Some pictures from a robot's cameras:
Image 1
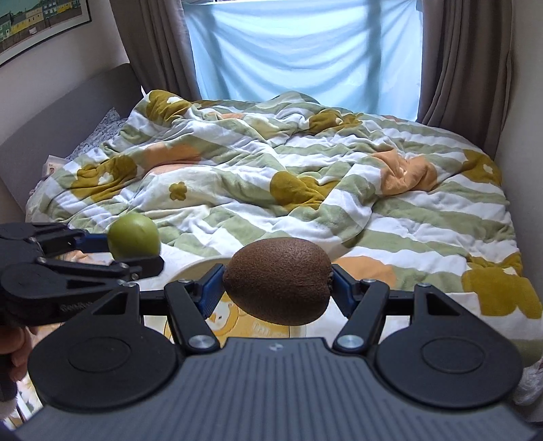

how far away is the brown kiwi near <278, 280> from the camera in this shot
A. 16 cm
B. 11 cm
B

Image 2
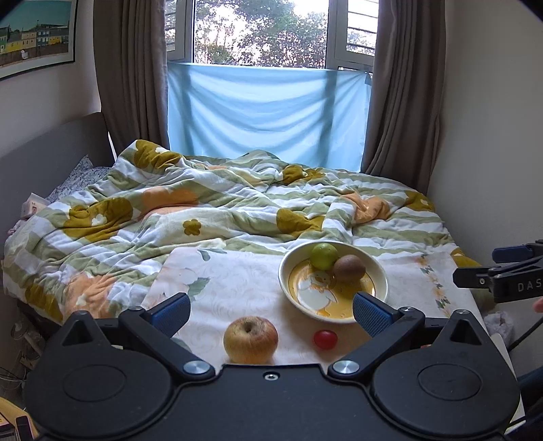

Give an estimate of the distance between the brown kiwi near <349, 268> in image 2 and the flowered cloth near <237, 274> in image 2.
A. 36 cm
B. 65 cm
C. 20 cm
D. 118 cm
C

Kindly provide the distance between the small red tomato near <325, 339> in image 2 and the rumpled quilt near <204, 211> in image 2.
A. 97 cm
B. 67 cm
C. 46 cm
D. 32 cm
B

